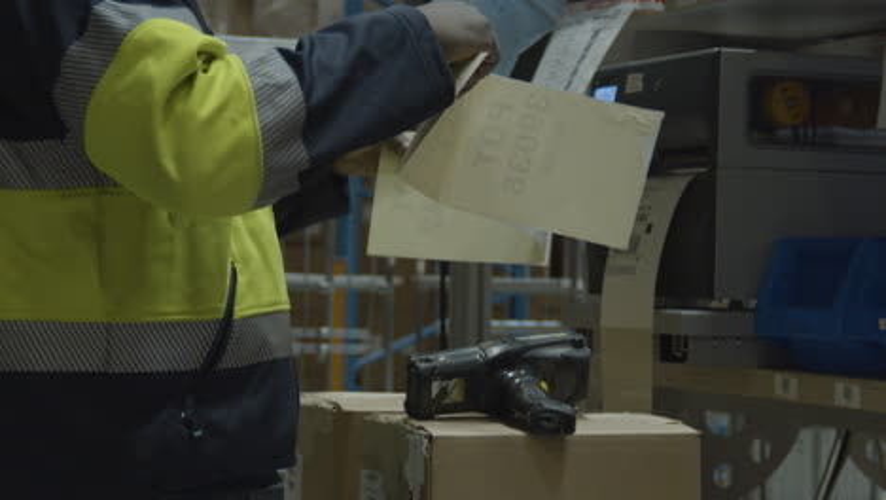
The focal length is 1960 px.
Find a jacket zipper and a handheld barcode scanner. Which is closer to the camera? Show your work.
Jacket zipper: at (211, 358), depth ≈ 175.6 cm
Handheld barcode scanner: at (506, 381), depth ≈ 209.9 cm
Depths: 175.6 < 209.9
Closer: jacket zipper
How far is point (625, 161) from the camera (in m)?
2.25
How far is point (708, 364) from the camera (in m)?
2.43
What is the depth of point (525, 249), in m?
2.43
